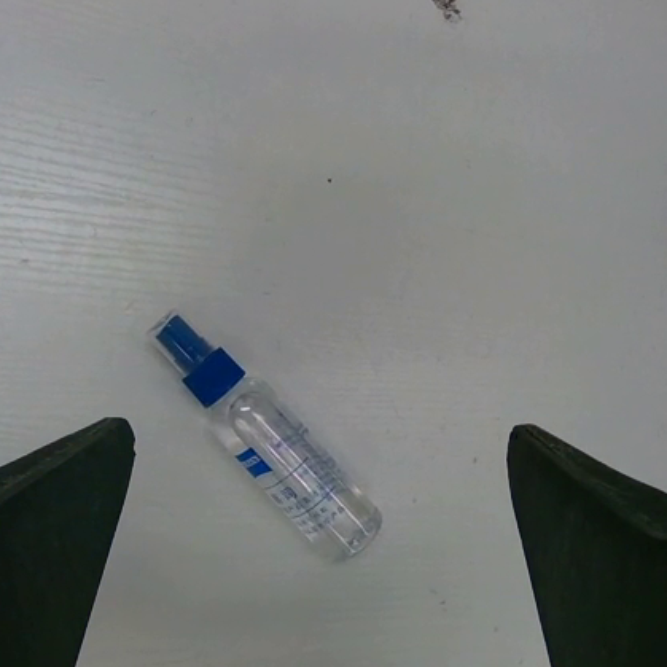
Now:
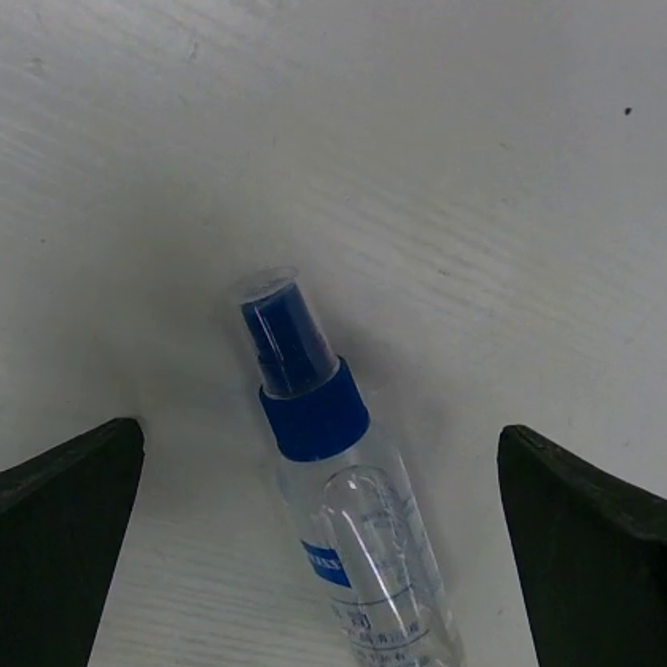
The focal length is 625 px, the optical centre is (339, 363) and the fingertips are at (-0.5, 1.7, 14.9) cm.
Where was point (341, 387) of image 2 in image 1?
[219, 356]
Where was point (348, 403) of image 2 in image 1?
[226, 363]
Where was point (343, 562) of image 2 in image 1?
[259, 454]
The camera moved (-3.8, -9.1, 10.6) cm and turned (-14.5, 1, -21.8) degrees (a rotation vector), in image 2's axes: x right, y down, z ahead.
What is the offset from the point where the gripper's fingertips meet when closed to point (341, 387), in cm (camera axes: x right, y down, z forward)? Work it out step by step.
In image 1: (219, 356)
Lens distortion: small
With the camera's turn undone = (219, 356) rotated by (14.5, -1, 21.8) degrees = (245, 148)
Parallax in y = 148 − 387 = -239 px
Pixels from centre = 148 − 363 = -215 px
Depth = (focal length × move down − pixels from centre × move ahead) / parallax = (625 × (-9.1) − (-215) × 10.6) / (-239) = (-5687.5 − (-2279)) / (-239) = -3408.5 / (-239) = 14.3 cm
Right of the camera = (x − centre x) × depth / focal length = (341 − 339) × 14.3 / 625 = 0.0 cm
Down from the camera = (y − centre y) × depth / focal length = (387 − 363) × 14.3 / 625 = 0.5 cm
From the fingertips = (right, down, depth) − fingertips = (0.0, 0.5, 14.3) − (-0.5, 1.7, 14.9) = (0.5, -1.2, -0.6) cm
Between the fingers? maybe
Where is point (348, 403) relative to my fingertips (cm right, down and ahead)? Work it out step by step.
In image 1: (226, 363)
Lens distortion: small
With the camera's turn undone = (226, 363) rotated by (14.5, -1, 21.8) degrees = (249, 158)
Parallax in y = 158 − 403 = -245 px
Pixels from centre = 158 − 363 = -205 px
Depth = (focal length × move down − pixels from centre × move ahead) / parallax = (625 × (-9.1) − (-205) × 10.6) / (-245) = (-5687.5 − (-2173)) / (-245) = -3514.5 / (-245) = 14.3 cm
Right of the camera = (x − centre x) × depth / focal length = (348 − 339) × 14.3 / 625 = 0.2 cm
Down from the camera = (y − centre y) × depth / focal length = (403 − 363) × 14.3 / 625 = 0.9 cm
From the fingertips = (right, down, depth) − fingertips = (0.2, 0.9, 14.3) − (-0.5, 1.7, 14.9) = (0.7, -0.8, -0.6) cm
Between the fingers? yes
